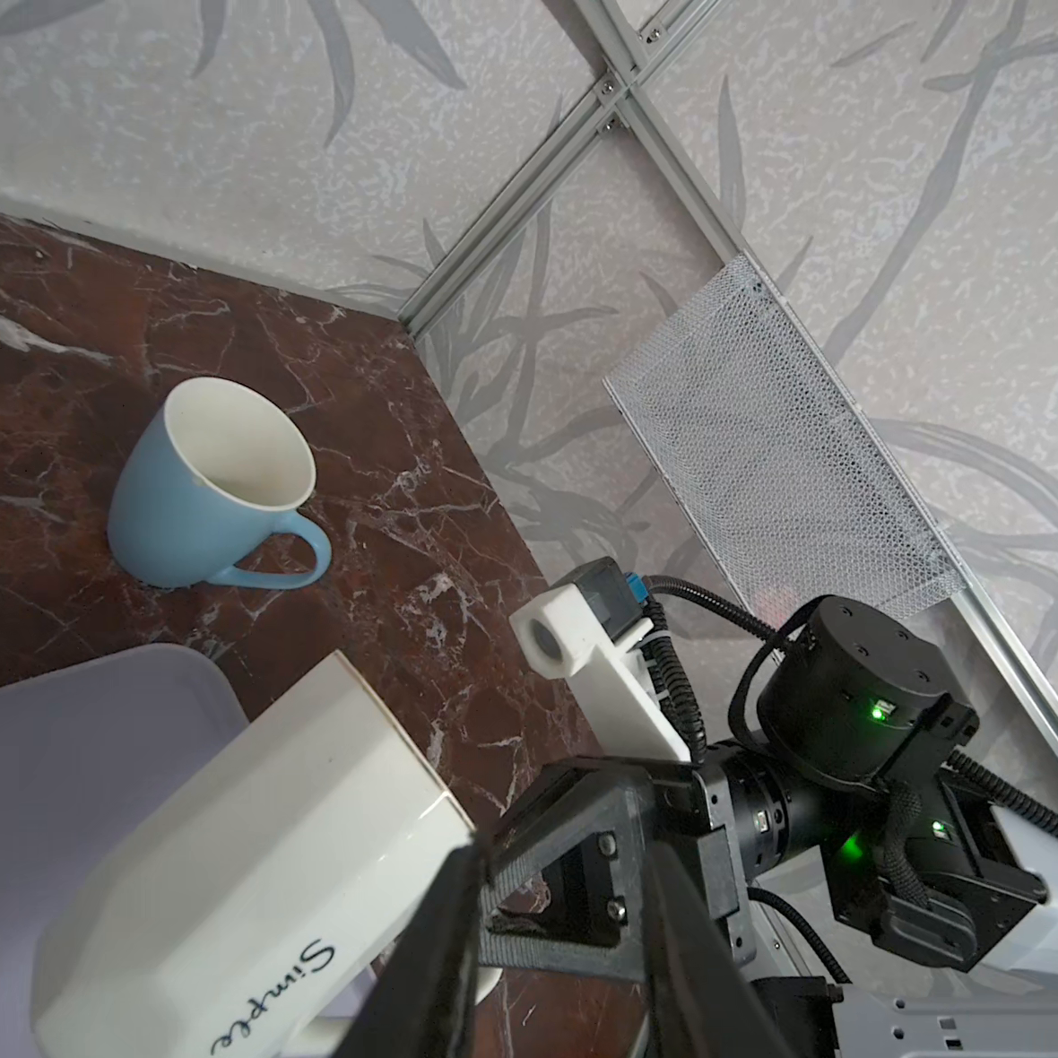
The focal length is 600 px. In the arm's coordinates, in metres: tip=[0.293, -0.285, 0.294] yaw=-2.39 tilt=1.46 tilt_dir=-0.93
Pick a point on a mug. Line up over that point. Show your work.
Mug: at (264, 858)
Where the gripper would land: below the image
Gap right in the image ~ -0.009 m
Gap up in the image ~ 0.034 m
Image right, in the arm's axes = (cos(yaw), sin(yaw)) = (cos(-2.39), sin(-2.39)) = (-0.731, -0.683)
Image up, in the arm's axes = (-sin(yaw), cos(yaw)) = (0.683, -0.731)
Move = gap right * image right + gap up * image up = -0.009 * (-0.731, -0.683) + 0.034 * (0.683, -0.731) = (0.030, -0.019) m
Goal = tip + move = (0.293, -0.285) + (0.030, -0.019) = (0.323, -0.304) m
Distance to move = sqrt(0.030**2 + (-0.019)**2) = 0.036 m
Already lined up (within 0.02 m)? 0.036 >= 0.02, so no
